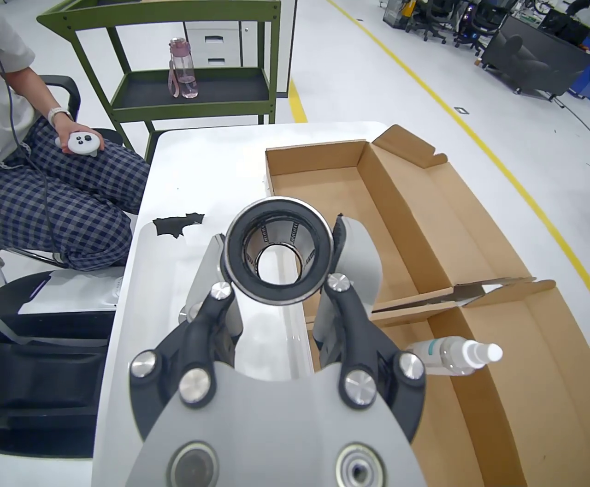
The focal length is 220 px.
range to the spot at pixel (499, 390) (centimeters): 23
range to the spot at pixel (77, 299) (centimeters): 55
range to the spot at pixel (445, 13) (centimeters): 291
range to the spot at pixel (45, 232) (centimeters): 46
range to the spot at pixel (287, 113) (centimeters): 170
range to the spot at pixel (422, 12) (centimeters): 301
